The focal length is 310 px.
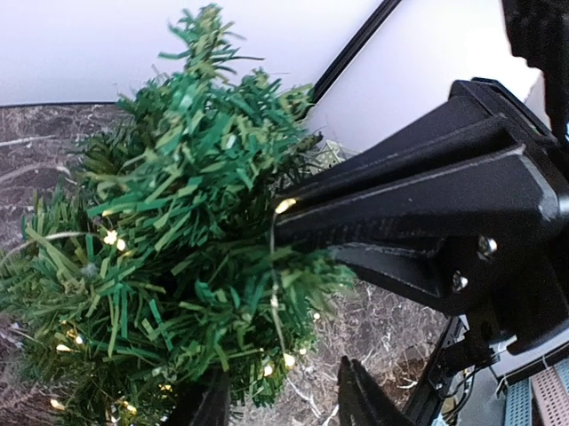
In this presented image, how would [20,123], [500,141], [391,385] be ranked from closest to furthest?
1. [500,141]
2. [20,123]
3. [391,385]

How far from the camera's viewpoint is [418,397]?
0.434m

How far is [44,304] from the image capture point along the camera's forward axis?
7.4 centimetres

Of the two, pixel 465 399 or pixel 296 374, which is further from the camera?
pixel 465 399

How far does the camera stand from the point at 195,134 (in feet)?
0.231

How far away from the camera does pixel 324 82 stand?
0.841 m

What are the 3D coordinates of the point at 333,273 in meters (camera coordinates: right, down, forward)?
(0.017, 0.018, 0.090)

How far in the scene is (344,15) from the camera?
65.5 cm

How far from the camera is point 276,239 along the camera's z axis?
90 millimetres

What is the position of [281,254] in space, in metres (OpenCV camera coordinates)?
(0.001, 0.012, 0.088)

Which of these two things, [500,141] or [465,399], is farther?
[465,399]

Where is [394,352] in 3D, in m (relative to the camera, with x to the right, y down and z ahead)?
(0.208, 0.246, 0.477)

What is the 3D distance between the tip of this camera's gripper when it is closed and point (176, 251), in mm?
55

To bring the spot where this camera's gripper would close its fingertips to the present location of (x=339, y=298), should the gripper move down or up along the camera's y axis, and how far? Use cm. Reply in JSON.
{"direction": "down", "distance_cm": 8.7}

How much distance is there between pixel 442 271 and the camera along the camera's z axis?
0.100 m

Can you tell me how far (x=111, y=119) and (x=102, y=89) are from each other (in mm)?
80

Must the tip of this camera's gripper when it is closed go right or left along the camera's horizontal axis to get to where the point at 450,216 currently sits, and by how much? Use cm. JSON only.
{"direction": "right", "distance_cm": 4.1}

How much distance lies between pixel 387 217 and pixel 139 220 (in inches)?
2.56

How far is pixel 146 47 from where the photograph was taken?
0.453 metres

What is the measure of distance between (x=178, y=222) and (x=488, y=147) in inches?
3.84

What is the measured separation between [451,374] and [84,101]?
2.913 ft

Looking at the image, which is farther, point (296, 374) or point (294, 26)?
point (294, 26)

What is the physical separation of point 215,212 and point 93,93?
529 millimetres

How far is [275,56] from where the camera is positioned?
66.5 cm

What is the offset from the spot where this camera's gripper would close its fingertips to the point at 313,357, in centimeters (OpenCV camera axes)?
(4.7, 14.2, 29.4)

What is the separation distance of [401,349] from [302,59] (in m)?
0.712

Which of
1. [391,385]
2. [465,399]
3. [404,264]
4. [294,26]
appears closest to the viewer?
[404,264]
